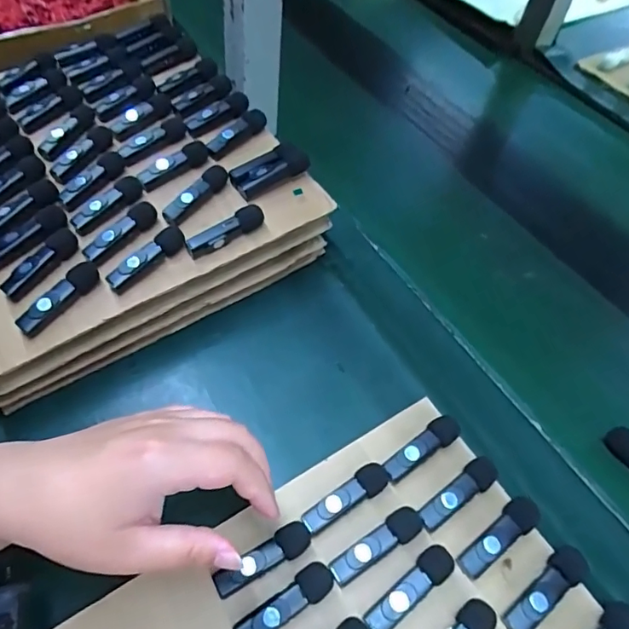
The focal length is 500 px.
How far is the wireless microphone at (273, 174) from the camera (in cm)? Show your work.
Edges: (235, 187), (303, 151)
True size across the view ≈ 6.5 cm
Size in pixels = sqrt((303 - 235)^2 + (187 - 151)^2) = 77 px
Depth = focal length * true size / size in pixels = 500 * 6.5 / 77 = 42.2 cm
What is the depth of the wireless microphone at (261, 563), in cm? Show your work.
Edges: (215, 586), (308, 530)
True size across the view ≈ 6.8 cm
Size in pixels = sqrt((308 - 215)^2 + (586 - 530)^2) = 109 px
Depth = focal length * true size / size in pixels = 500 * 6.8 / 109 = 31.2 cm
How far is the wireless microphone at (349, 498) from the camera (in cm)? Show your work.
Edges: (304, 524), (385, 470)
True size across the view ≈ 6.5 cm
Size in pixels = sqrt((385 - 304)^2 + (524 - 470)^2) = 97 px
Depth = focal length * true size / size in pixels = 500 * 6.5 / 97 = 33.5 cm
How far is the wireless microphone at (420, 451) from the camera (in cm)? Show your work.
Edges: (386, 471), (455, 422)
True size across the view ≈ 6.0 cm
Size in pixels = sqrt((455 - 386)^2 + (471 - 422)^2) = 85 px
Depth = focal length * true size / size in pixels = 500 * 6.0 / 85 = 35.3 cm
